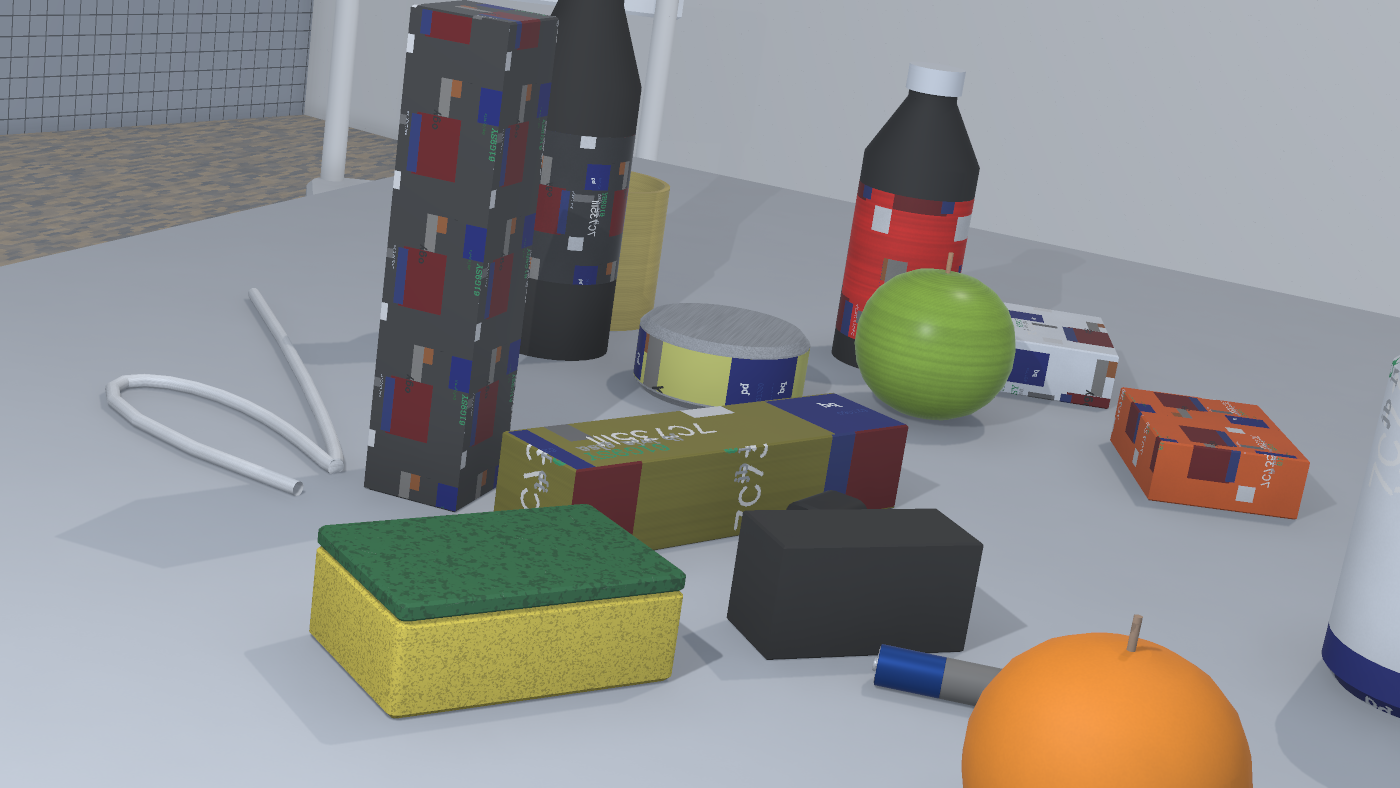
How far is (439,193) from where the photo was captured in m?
0.77

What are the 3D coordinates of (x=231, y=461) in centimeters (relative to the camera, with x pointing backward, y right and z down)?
(-80.2, -18.6, 2.7)

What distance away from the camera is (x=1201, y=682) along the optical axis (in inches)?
21.78

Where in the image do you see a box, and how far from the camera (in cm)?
(852, 582), 70.3 cm

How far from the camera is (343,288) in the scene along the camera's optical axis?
110.0cm

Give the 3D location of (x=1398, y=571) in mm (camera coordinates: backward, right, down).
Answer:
(-718, 248, 63)

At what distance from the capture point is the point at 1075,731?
21.05 inches

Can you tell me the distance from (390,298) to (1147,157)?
11.683 feet

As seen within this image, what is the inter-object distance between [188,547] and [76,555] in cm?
4.0

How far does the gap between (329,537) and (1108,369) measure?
54.5 cm

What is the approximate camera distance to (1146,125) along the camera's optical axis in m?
4.15

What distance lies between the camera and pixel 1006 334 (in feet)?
3.25

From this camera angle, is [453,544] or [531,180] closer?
[453,544]

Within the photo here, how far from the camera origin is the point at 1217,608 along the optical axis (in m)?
0.81

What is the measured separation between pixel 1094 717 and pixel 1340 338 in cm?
86.8

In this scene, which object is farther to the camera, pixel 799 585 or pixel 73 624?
pixel 799 585

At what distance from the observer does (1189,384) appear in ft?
3.80

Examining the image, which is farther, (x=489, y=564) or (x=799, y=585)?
(x=799, y=585)
